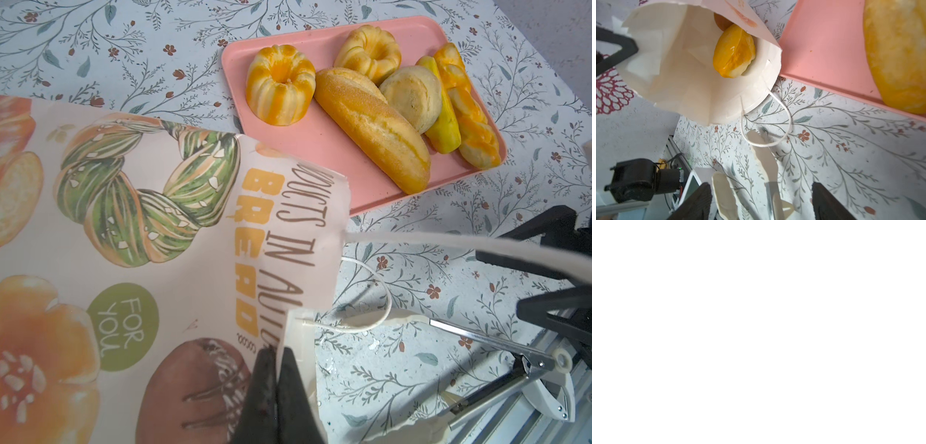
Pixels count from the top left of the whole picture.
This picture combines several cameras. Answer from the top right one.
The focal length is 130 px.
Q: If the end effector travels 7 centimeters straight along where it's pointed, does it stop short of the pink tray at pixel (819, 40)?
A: Yep
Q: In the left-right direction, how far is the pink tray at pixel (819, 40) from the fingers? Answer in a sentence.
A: Measured left/right from the fingertips, the pink tray at pixel (819, 40) sits 9.0 centimeters to the right.
